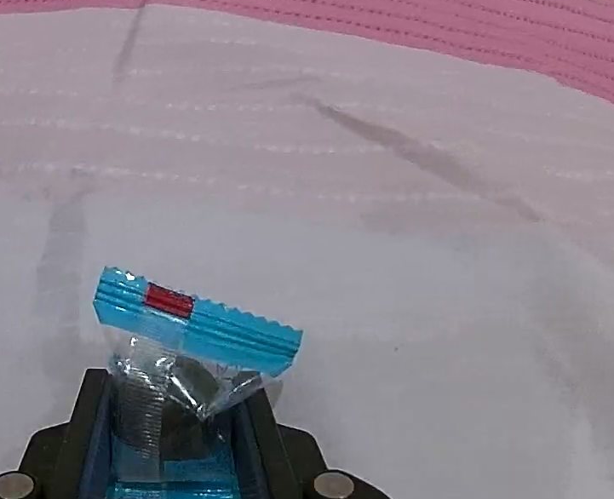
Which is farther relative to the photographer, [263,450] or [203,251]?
[203,251]

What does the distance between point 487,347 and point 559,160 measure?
0.116 metres

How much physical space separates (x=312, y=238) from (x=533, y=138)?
0.437 feet

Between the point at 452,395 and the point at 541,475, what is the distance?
0.124ft

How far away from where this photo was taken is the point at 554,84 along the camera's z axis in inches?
10.58

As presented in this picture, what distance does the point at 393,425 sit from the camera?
132 millimetres

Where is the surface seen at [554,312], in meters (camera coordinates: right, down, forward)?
(0.087, 0.021, 0.166)

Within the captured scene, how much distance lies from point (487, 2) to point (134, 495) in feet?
1.112

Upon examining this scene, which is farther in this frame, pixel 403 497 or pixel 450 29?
pixel 450 29

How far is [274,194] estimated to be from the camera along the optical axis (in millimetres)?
171

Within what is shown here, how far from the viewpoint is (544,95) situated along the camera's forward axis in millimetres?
256

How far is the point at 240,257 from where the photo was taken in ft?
0.502

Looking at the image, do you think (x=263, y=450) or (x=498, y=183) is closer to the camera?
(x=263, y=450)

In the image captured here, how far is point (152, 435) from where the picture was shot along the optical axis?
0.323ft

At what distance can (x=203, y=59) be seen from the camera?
0.210 meters

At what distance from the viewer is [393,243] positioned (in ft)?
0.553

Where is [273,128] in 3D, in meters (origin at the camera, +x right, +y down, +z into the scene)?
(-0.011, -0.044, 0.190)

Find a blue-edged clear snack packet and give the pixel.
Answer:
(188, 355)
